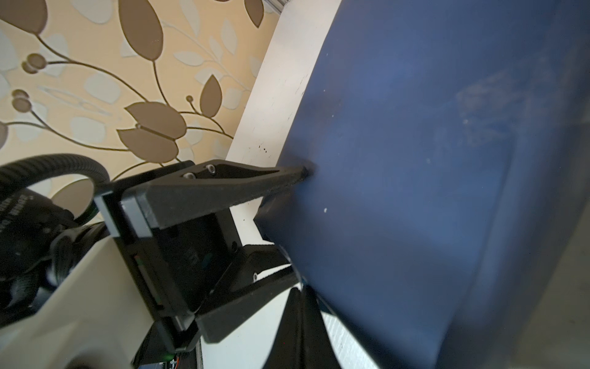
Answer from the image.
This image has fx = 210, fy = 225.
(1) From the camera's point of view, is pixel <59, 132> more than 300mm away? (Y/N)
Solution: Y
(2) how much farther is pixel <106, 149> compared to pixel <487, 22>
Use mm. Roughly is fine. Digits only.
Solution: 450
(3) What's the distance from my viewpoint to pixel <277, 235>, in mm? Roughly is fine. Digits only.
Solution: 126
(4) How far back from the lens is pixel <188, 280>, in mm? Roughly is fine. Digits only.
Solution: 117
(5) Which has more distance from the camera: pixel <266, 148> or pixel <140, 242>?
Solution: pixel <266, 148>
